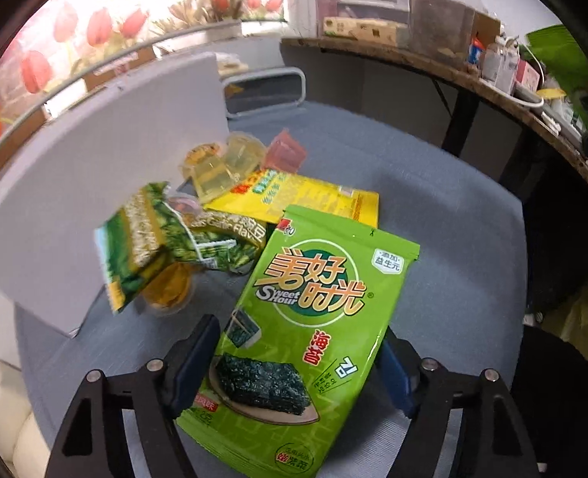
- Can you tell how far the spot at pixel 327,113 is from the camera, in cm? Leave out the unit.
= 33.2
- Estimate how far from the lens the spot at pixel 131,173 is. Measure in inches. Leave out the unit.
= 6.2
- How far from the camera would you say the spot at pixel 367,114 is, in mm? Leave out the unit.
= 1207
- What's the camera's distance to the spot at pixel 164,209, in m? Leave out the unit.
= 0.123
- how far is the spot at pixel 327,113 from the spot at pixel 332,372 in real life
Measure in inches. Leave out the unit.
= 13.9
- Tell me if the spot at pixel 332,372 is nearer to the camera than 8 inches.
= yep
